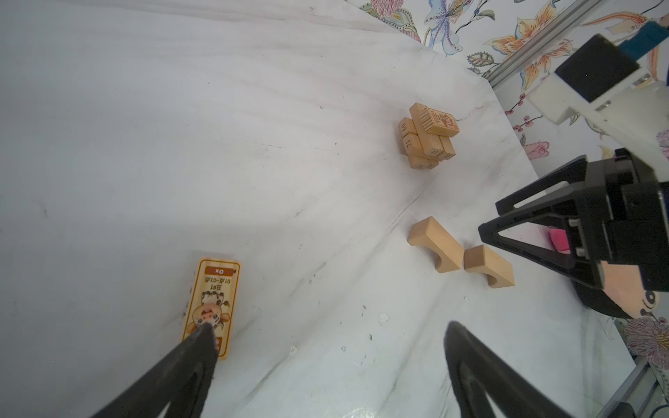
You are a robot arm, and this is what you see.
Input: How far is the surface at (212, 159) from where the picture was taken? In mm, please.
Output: Around 212 millimeters.
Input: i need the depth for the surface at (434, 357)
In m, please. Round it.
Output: I'd say 0.24 meters.
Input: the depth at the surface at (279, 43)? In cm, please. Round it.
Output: The camera is 32 centimeters from the surface at (279, 43).
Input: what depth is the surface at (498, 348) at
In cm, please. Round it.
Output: The surface at (498, 348) sits about 29 centimeters away.
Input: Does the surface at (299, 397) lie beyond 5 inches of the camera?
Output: yes
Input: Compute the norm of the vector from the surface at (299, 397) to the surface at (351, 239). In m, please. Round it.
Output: It's about 0.13 meters.
